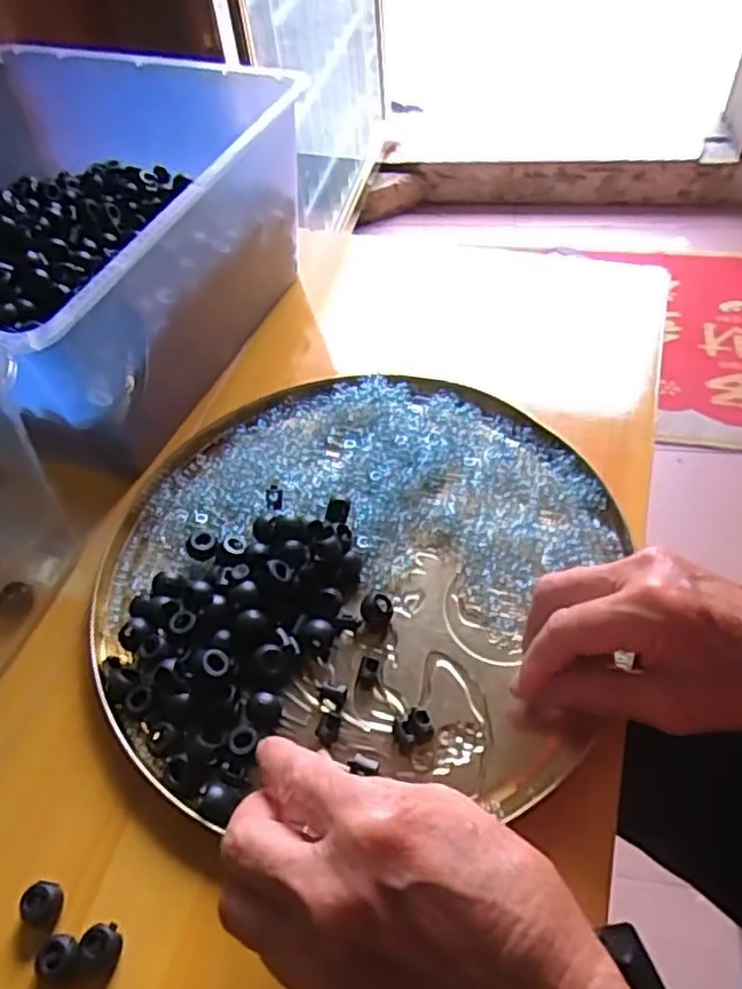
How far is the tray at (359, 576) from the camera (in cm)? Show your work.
Endpoints: (108, 551), (632, 551)
Actual span: about 29.9 cm
Apparent span = 632 - 108 = 524 px
Focal length: about 710 px
Distance = focal length * actual span / apparent span = 710 * 29.9 / 524 = 40.5 cm
